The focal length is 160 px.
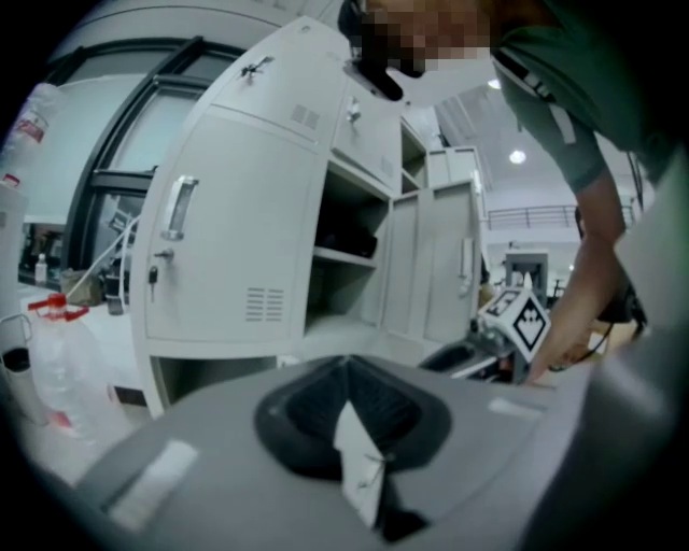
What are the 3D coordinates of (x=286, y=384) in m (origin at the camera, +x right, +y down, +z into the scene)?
(-0.026, 0.048, 0.061)

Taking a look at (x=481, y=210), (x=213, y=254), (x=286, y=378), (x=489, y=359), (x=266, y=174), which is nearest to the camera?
(x=286, y=378)

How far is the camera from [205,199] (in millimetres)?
203

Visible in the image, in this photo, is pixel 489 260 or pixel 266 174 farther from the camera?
pixel 489 260

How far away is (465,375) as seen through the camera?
0.145 m

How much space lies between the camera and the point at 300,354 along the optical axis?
0.321 metres

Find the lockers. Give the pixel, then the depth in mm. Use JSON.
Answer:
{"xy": [230, 215], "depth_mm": 234}

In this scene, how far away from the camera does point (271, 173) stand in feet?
0.878

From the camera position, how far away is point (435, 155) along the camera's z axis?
67.0cm

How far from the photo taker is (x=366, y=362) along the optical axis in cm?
10.1

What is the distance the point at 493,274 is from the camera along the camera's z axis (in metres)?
4.578

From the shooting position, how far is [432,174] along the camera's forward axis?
68.5 cm

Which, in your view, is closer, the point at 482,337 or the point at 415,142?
the point at 482,337

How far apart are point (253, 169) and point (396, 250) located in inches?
16.15

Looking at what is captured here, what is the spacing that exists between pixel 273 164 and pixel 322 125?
0.188m

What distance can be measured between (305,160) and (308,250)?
0.659 feet

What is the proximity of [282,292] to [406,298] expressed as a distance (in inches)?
12.38

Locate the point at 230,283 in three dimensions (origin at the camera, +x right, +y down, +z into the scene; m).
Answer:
(-0.196, 0.013, 0.240)
